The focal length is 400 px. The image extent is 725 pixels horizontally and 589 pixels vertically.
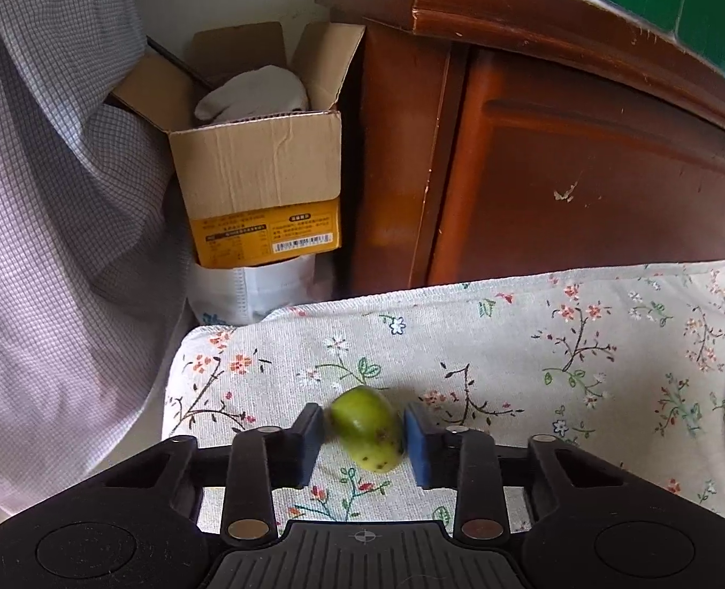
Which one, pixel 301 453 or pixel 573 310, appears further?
pixel 573 310

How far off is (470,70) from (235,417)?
0.574 ft

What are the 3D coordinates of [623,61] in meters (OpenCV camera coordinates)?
(0.106, -0.098, 0.118)

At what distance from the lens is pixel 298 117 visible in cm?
25.8

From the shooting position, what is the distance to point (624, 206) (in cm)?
19.7

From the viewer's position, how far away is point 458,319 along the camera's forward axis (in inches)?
8.06

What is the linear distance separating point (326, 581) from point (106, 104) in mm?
285

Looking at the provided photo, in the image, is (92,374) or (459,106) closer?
(459,106)

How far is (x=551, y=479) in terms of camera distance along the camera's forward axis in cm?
7.1

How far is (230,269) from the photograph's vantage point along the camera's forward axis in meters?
0.335

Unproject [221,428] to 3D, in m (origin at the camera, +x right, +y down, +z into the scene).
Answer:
(-0.059, 0.056, 0.154)

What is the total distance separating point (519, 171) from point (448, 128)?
41mm

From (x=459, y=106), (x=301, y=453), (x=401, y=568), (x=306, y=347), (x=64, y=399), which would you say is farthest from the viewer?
(x=64, y=399)

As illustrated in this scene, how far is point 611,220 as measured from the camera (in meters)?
0.204

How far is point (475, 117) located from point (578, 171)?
0.217ft

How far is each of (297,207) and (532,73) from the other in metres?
0.219

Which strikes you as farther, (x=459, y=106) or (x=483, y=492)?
(x=459, y=106)

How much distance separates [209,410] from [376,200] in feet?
0.576

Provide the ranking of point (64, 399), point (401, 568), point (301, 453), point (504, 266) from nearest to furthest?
point (401, 568), point (301, 453), point (504, 266), point (64, 399)

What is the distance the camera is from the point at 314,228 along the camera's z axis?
1.100 ft

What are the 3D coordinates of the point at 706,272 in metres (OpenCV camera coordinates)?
(0.313, -0.026, 0.264)

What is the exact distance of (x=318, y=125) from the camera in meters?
0.263

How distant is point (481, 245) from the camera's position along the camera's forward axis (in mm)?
201
